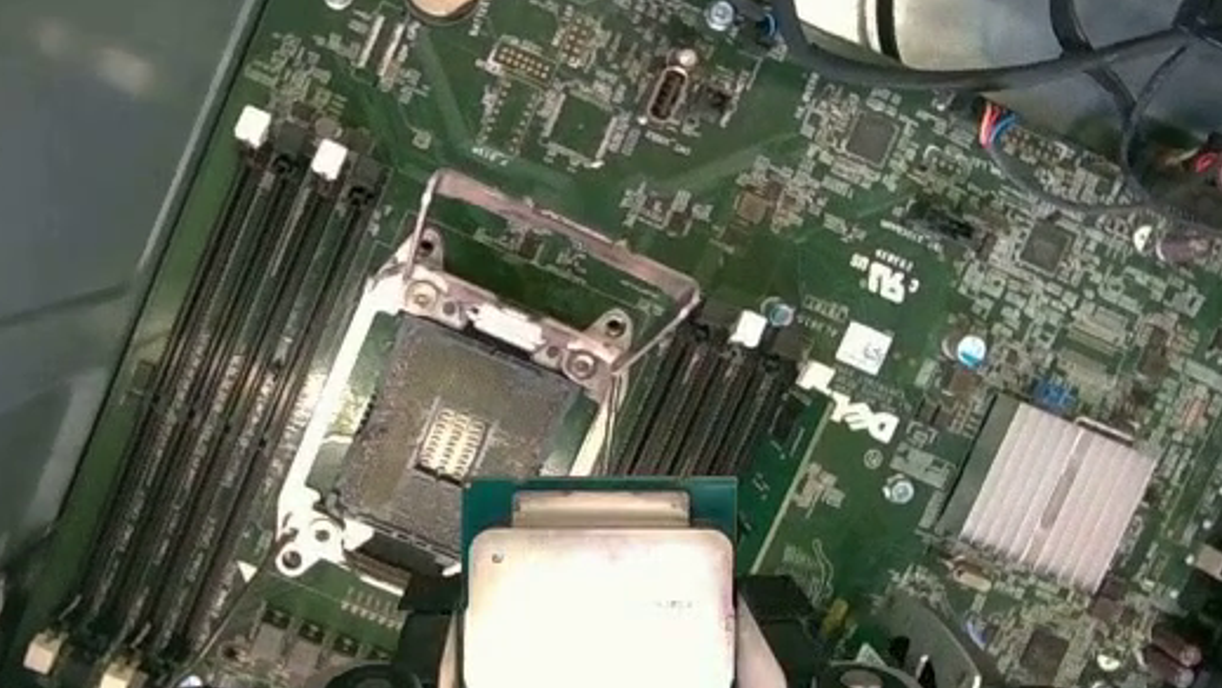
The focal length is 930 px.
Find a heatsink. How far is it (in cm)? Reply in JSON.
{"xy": [1048, 495], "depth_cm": 25.5}
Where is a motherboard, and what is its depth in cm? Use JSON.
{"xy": [526, 217], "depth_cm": 25.3}
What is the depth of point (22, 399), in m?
0.211
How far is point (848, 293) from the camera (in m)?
0.261
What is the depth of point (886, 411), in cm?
26.4
